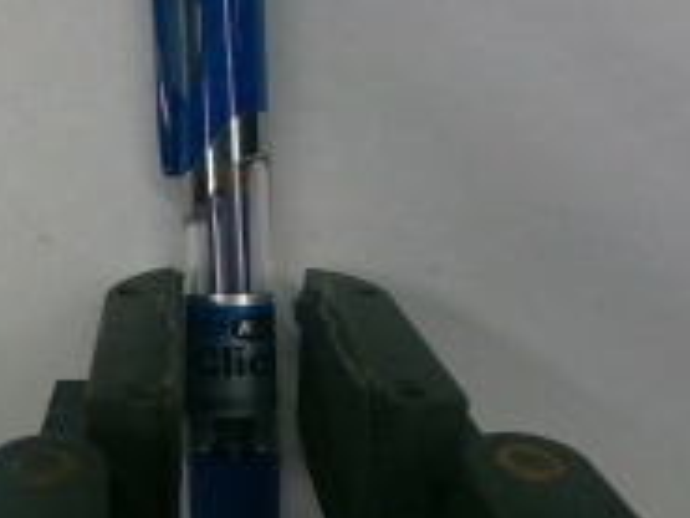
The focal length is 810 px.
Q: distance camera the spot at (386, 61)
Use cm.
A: 11.4
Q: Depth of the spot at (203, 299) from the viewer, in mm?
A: 88
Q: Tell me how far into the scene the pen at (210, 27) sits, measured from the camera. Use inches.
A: 3.4
